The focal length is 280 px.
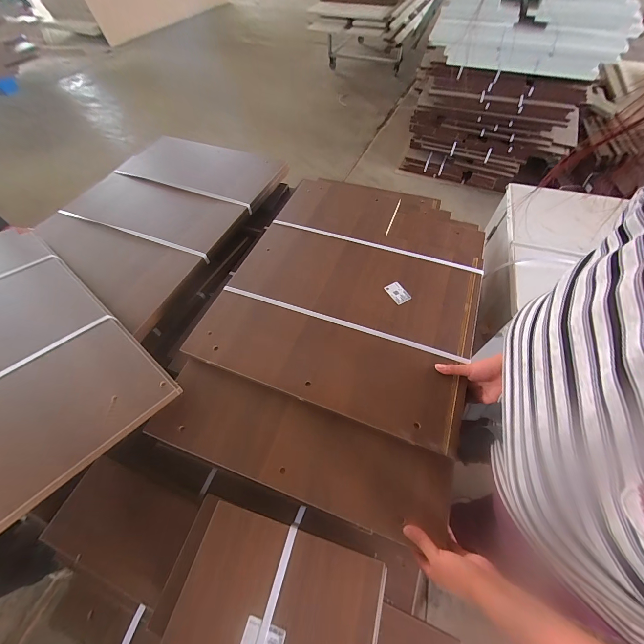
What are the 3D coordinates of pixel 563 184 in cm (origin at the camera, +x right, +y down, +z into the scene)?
(151.8, -86.4, 178.4)

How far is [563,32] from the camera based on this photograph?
137.1 cm

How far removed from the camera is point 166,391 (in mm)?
537

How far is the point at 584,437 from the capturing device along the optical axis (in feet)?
0.681

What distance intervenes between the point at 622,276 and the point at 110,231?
3.577ft

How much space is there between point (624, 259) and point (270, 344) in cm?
55.3

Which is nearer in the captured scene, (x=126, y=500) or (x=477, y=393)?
(x=477, y=393)

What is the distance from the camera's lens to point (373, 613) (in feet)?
1.435

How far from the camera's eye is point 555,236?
33.27 inches

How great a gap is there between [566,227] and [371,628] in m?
1.101

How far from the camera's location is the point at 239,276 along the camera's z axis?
2.404ft

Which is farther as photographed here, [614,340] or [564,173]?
[564,173]

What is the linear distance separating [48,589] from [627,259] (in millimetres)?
1710

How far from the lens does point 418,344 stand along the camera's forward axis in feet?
2.037

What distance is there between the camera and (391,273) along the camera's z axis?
0.742 meters

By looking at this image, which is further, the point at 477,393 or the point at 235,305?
the point at 235,305

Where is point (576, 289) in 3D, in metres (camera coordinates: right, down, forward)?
(0.227, -0.029, 0.253)

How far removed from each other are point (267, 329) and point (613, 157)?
2.303 metres

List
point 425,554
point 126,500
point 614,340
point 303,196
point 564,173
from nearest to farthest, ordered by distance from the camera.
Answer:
point 614,340 < point 425,554 < point 126,500 < point 303,196 < point 564,173

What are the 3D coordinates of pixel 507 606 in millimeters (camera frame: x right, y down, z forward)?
(231, 354, 354)

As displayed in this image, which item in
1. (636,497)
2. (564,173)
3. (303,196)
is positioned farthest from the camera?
(564,173)

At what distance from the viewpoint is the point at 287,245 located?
0.795m

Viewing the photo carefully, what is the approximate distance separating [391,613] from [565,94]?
7.914 ft
